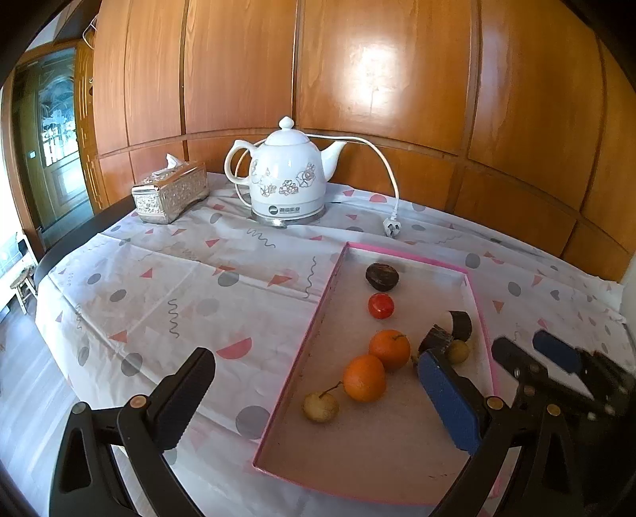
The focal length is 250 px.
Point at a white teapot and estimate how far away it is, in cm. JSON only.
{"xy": [288, 176], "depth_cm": 38.6}
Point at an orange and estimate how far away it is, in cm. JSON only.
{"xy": [363, 379], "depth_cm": 17.2}
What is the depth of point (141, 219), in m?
0.475
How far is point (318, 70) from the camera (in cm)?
39.1
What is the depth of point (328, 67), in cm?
38.0
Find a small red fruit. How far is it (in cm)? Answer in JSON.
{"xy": [381, 304], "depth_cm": 25.5}
